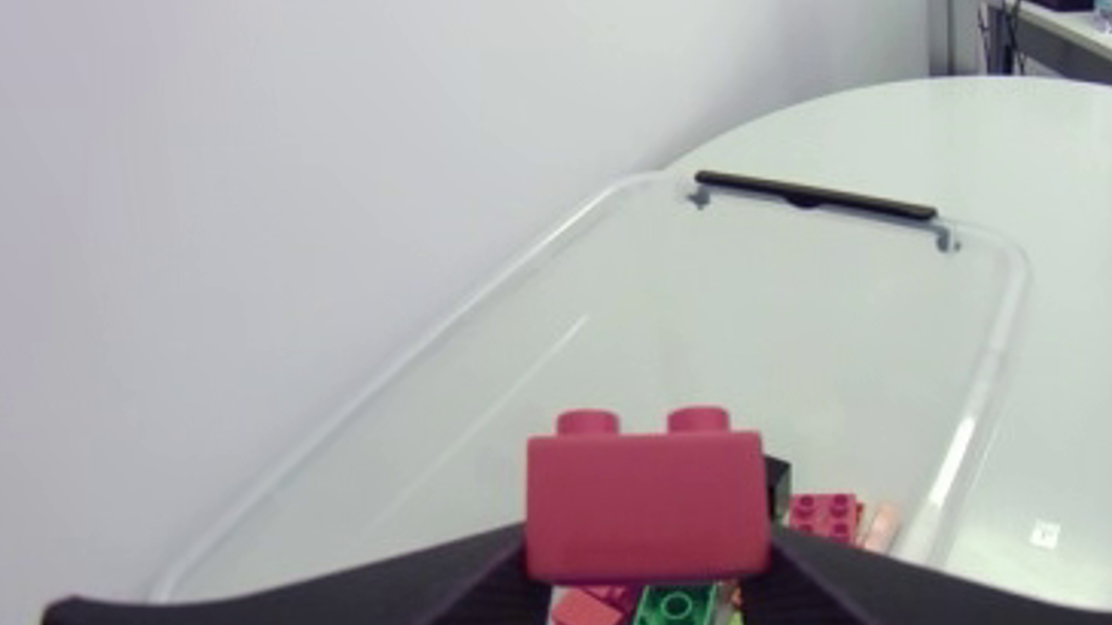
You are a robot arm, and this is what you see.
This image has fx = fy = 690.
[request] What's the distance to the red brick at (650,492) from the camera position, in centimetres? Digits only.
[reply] 8.5
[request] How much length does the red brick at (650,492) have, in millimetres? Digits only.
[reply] 31
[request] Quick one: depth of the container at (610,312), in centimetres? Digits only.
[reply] 30.8
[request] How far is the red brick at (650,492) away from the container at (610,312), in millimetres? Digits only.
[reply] 227
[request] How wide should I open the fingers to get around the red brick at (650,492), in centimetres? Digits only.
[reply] 1.9
